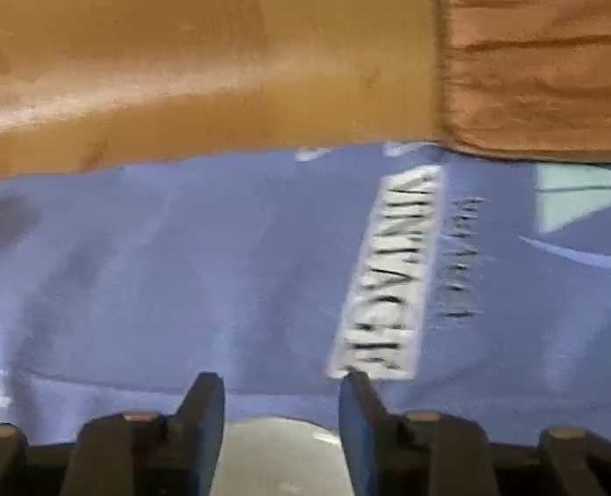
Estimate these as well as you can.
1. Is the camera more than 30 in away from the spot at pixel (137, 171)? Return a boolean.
False
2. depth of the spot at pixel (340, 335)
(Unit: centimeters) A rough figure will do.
The distance between the lens and the spot at pixel (340, 335) is 31 cm.
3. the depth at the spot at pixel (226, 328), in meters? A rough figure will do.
The spot at pixel (226, 328) is at a depth of 0.33 m.
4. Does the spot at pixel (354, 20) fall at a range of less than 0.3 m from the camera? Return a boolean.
False
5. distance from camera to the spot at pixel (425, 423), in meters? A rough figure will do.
The depth of the spot at pixel (425, 423) is 0.10 m.
